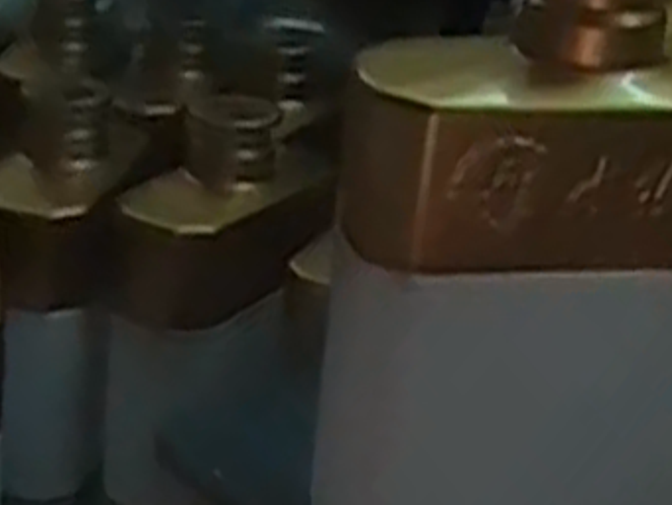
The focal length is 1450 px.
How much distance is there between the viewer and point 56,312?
556 mm

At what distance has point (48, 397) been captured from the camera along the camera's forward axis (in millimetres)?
573

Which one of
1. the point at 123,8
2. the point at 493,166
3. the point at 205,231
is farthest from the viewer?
the point at 123,8

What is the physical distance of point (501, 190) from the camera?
338 millimetres

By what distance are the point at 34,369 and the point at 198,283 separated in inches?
2.87

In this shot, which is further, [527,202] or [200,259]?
[200,259]

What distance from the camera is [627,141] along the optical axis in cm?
34.0

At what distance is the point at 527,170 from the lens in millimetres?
336

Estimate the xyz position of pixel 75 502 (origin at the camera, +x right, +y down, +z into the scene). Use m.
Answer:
(-0.108, 0.103, 0.597)

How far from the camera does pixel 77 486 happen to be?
59.8 centimetres

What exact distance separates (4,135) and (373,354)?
0.887 ft

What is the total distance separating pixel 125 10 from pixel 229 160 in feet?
0.546

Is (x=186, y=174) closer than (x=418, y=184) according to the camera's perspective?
No

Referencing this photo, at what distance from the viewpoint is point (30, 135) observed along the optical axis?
0.572 m

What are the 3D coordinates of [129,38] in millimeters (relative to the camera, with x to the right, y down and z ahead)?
(-101, -104, 700)

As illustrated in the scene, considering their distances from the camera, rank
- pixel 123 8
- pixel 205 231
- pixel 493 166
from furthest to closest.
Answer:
pixel 123 8 > pixel 205 231 > pixel 493 166

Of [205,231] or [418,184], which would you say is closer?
[418,184]

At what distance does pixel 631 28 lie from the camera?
342 millimetres

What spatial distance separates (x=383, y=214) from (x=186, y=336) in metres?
0.241

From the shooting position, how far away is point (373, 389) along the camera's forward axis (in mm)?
369

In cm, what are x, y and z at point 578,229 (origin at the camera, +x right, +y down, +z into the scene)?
(5.8, -0.5, 35.0)

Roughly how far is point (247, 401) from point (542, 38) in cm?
26.8
